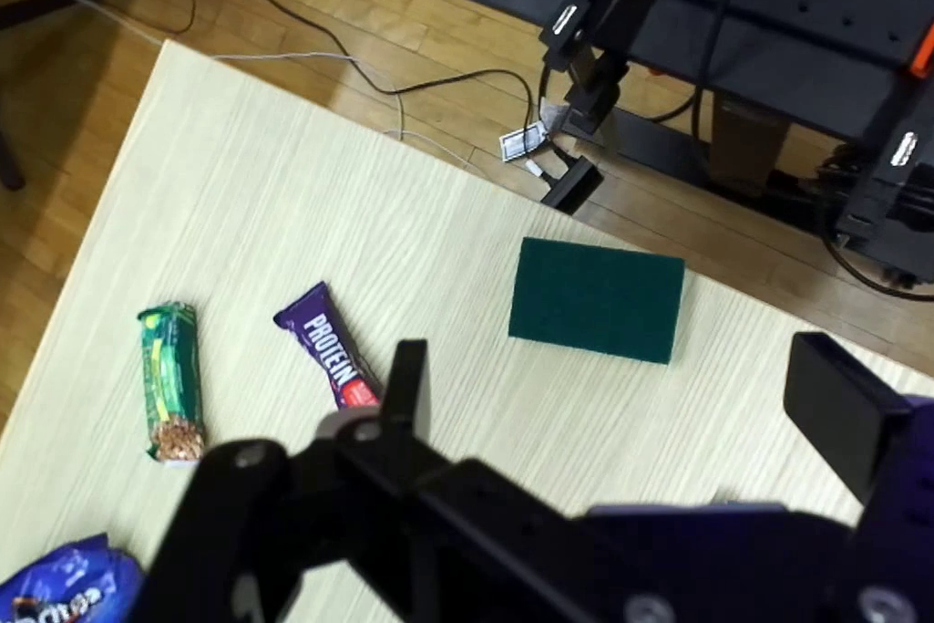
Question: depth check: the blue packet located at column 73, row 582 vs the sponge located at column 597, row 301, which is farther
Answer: That's the blue packet.

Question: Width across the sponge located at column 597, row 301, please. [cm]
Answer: Something like 6.9 cm.

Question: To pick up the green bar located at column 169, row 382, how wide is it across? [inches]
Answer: Probably around 1.8 in.

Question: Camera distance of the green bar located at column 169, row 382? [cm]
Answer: Estimated at 53.7 cm.

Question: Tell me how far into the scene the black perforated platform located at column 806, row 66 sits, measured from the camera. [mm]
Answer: I'd say 391 mm.

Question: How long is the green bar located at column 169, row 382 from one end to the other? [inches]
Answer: About 5.1 in.

